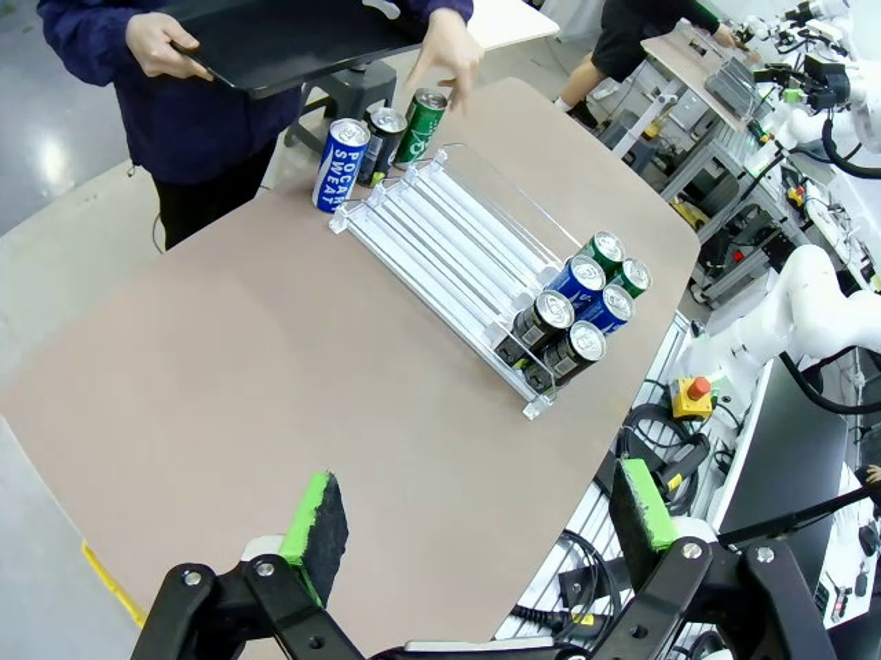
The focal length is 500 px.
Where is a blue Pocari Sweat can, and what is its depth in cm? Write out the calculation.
Pixel: (580, 281)
Edge pixels: (563, 269), (597, 296)
Span in the image = sqrt((597 - 563)^2 + (296 - 269)^2) = 43 px
True span ≈ 5.3 cm
Distance from the camera = focal length * true span / span in the image = 500 * 5.3 / 43 = 61.6 cm
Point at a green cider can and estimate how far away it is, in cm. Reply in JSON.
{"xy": [430, 103], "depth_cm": 66.0}
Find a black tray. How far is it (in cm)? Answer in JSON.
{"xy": [264, 47], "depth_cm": 53.4}
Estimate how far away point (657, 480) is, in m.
0.80
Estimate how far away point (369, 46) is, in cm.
63.1
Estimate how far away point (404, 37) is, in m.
0.68
